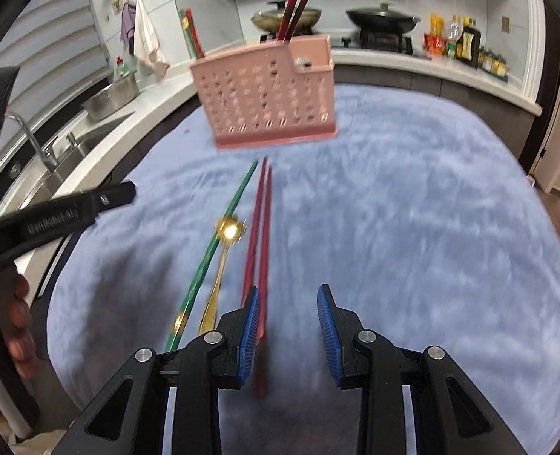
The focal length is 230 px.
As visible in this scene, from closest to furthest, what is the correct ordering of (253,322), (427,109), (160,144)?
(253,322), (427,109), (160,144)

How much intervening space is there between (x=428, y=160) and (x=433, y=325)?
0.679 ft

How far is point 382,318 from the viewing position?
14.8 centimetres

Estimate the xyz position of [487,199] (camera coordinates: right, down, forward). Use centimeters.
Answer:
(23.9, -3.5, 19.0)

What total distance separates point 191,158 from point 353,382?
0.359 metres

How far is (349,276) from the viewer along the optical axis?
176 mm

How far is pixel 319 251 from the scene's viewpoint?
0.197 m

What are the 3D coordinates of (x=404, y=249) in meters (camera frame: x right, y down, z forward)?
(0.107, 0.019, 0.180)

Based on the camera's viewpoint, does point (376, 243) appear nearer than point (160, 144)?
Yes

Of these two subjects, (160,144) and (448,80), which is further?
(448,80)

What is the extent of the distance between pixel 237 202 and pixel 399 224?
168mm

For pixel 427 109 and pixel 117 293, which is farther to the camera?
pixel 427 109

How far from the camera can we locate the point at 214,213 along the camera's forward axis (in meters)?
0.248

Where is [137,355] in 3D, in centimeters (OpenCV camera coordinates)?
(-5.0, 4.4, 6.1)

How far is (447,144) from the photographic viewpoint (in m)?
0.264

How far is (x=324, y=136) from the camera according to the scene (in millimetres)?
307

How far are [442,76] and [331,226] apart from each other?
804mm

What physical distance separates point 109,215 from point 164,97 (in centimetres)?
42.8

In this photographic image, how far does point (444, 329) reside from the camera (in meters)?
0.129

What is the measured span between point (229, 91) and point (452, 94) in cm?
82.1

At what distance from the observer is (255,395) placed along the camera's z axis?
130mm

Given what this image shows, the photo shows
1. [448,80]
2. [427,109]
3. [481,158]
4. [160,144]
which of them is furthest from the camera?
[448,80]

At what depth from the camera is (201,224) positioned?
24.0cm
